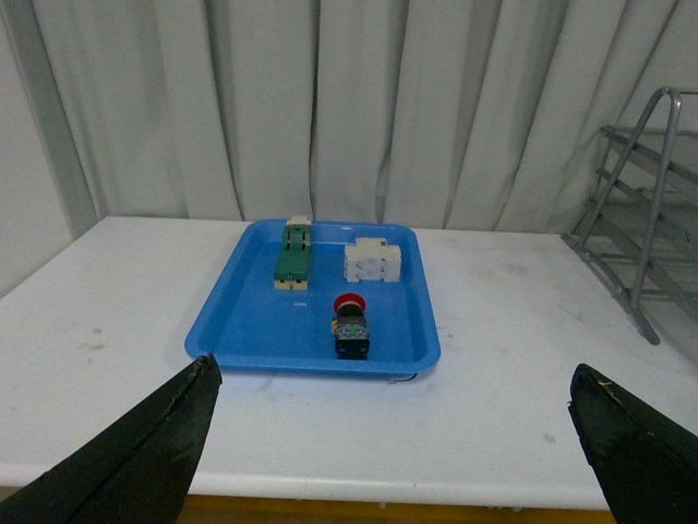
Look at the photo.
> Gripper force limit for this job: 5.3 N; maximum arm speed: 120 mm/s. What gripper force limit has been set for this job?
5.3 N
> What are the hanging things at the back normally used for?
Curtains are normally used to block light or give privacy.
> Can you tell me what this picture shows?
A blue tray holding three small parts sits on a white table in front of pale curtains, with a grey metal rack to the right and black gripper fingers in the foreground.
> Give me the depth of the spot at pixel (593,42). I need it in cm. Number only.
56.7
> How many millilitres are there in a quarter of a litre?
A quarter of a litre is 250 millilitres.
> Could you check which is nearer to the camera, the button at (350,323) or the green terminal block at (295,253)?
button
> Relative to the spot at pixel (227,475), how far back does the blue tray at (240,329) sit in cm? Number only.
15.8
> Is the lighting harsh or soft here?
The lighting is soft and fairly even, without harsh shadows.
